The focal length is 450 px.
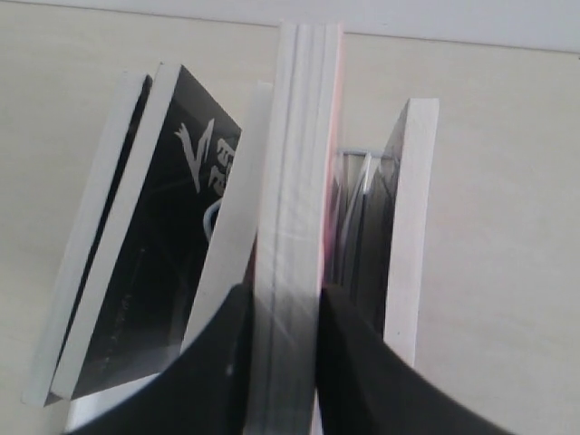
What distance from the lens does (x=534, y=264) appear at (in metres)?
0.347

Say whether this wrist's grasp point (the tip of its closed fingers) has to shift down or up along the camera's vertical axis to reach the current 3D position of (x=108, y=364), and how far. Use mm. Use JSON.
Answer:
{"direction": "down", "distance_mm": 40}

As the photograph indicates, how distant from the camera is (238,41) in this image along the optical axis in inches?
17.01

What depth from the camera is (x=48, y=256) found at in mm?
420

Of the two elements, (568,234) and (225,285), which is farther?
(568,234)

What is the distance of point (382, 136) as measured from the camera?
1.275 feet

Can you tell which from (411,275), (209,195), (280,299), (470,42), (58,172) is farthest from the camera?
(58,172)

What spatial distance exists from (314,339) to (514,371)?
1.008ft

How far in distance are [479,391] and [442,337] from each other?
44mm

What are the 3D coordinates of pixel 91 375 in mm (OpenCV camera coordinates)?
(-81, 72, 185)

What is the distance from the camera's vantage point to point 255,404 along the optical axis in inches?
2.61

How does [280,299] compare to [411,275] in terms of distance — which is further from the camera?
[411,275]

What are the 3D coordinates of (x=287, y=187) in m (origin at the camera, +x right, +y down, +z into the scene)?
(0.000, -0.003, 0.102)

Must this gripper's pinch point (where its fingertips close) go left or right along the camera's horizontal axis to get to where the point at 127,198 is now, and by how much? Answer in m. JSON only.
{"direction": "left", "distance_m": 0.068}

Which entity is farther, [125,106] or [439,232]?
[439,232]

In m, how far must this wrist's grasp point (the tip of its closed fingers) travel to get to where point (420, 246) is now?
0.068

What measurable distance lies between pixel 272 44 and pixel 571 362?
35.9 centimetres

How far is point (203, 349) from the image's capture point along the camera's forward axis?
7.7cm

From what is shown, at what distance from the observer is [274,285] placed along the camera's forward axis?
0.327 ft

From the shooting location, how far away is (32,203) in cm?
43.5

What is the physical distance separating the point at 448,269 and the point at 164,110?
26.0 centimetres

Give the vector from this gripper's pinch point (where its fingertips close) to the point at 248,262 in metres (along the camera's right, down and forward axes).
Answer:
(-0.015, -0.007, 0.055)

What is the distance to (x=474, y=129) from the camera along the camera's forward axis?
377mm

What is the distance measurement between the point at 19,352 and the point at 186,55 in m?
0.314

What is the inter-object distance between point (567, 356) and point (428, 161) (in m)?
0.254

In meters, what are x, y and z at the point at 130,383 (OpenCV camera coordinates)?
(-0.132, 0.155, 0.378)

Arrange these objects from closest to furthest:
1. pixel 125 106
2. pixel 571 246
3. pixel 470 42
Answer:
pixel 125 106 < pixel 571 246 < pixel 470 42
